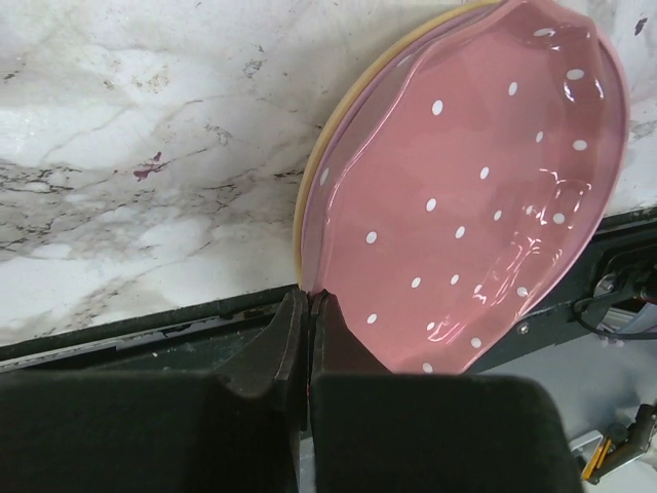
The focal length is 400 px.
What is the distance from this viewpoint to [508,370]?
406 millimetres

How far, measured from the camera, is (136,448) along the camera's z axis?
1.18 inches

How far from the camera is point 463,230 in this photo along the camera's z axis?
233 mm

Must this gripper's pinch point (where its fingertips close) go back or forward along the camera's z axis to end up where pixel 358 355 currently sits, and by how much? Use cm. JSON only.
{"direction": "back", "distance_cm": 6.2}

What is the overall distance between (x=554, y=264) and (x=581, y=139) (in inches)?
3.04

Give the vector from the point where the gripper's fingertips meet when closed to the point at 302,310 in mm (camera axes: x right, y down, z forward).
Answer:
(-2, -1, -30)

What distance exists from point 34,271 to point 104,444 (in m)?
0.174

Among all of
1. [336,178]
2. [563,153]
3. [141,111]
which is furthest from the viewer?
[563,153]

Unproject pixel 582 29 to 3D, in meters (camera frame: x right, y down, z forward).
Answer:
(0.111, -0.099, 0.177)

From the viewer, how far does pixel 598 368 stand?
518 mm

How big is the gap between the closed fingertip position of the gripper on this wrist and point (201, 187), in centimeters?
7.6

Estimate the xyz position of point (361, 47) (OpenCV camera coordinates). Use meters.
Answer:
(0.013, -0.090, 0.177)

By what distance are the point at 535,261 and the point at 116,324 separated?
247 millimetres

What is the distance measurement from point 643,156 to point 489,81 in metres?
0.213

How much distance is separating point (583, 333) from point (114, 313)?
456 millimetres

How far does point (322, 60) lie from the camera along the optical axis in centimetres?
17.3

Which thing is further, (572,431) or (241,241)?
(572,431)

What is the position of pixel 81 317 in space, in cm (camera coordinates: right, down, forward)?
(-11.7, 3.1, 18.6)

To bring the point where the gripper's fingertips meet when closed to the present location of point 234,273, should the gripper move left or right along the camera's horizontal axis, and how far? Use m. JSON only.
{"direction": "left", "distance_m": 0.044}

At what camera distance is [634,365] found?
574 millimetres

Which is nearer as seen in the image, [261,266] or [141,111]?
[141,111]

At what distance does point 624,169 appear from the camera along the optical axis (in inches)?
12.45

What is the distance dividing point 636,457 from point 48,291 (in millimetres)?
863

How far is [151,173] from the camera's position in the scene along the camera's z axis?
0.167 metres

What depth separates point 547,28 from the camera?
0.581 feet

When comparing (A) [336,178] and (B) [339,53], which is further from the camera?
(B) [339,53]

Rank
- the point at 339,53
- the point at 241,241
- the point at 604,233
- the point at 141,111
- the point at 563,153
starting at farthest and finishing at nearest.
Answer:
the point at 604,233
the point at 563,153
the point at 241,241
the point at 339,53
the point at 141,111
